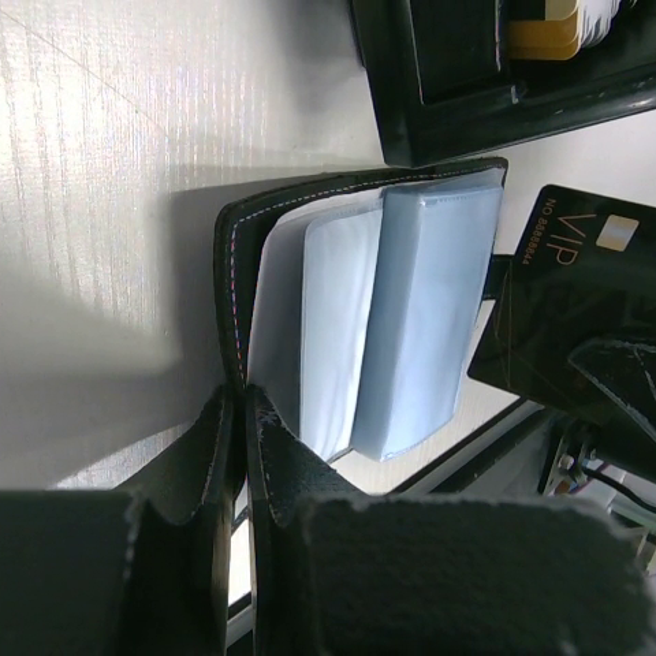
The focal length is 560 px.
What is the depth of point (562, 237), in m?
0.211
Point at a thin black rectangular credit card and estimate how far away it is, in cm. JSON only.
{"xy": [592, 272], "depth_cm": 20.5}
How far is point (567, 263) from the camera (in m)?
0.211
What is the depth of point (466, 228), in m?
0.185
